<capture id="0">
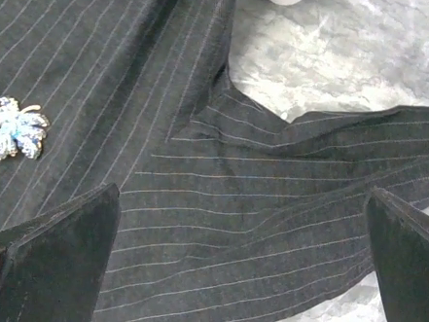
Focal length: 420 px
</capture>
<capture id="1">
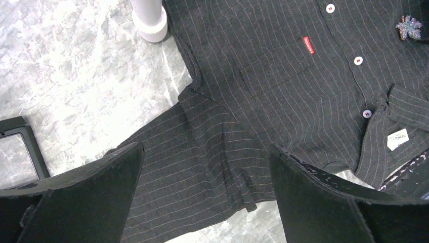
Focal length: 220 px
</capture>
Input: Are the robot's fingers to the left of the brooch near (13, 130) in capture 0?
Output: No
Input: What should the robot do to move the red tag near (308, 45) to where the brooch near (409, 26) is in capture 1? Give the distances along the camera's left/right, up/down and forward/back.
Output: 15.9 cm to the right, 3.6 cm up and 2.3 cm forward
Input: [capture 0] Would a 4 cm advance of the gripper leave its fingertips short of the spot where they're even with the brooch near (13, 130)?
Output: Yes
